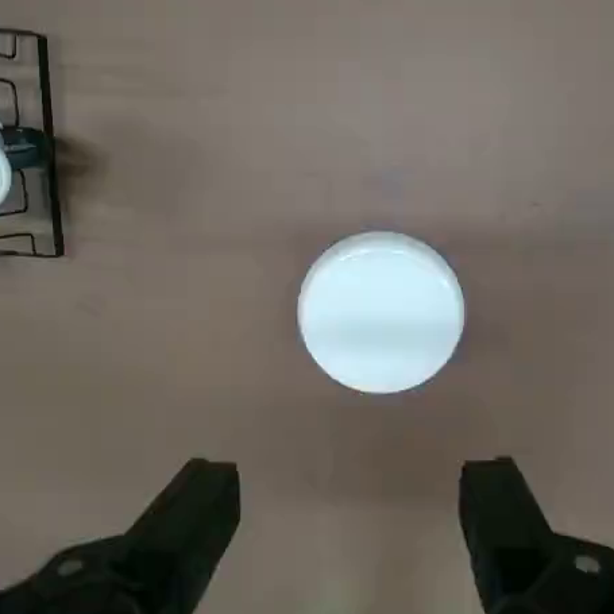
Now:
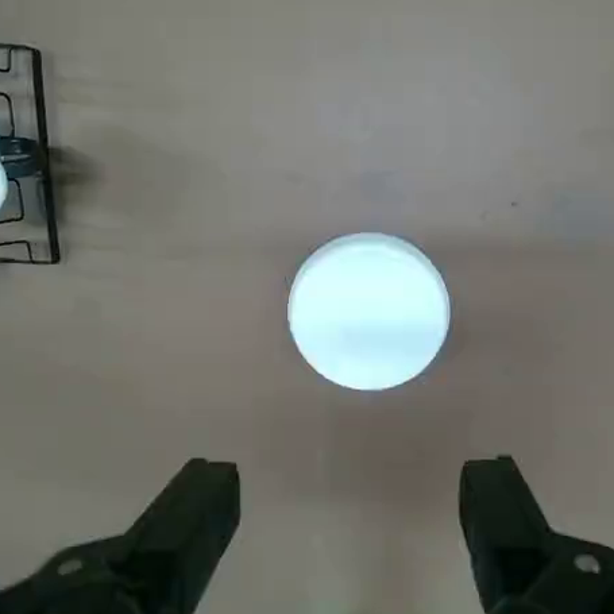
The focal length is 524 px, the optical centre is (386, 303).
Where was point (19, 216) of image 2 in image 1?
[23, 208]
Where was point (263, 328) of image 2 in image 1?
[272, 327]
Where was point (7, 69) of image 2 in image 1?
[12, 55]
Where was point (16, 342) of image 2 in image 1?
[19, 336]
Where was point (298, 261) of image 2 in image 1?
[311, 258]
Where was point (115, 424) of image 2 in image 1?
[119, 421]
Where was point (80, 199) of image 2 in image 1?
[86, 190]
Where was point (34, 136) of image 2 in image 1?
[39, 126]
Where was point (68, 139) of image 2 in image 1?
[73, 129]
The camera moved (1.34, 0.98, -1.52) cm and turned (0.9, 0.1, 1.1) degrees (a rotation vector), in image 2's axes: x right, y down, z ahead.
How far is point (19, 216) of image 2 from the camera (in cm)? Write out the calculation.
In image 1: (23, 208)
Lens distortion: small
With the camera's turn undone = (23, 208) rotated by (-0.9, -0.1, -1.1) degrees = (21, 223)
Disparity in y = 223 - 216 = 7 px, too small to triangulate
Estimated depth ≈ 57.8 cm
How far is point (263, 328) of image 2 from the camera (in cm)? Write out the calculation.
In image 1: (272, 327)
Lens distortion: small
With the camera's turn undone = (272, 327) rotated by (-0.9, -0.1, -1.1) degrees = (272, 337)
Disparity in x = 272 - 263 = 9 px, too small to triangulate
Estimated depth ≈ 60.5 cm
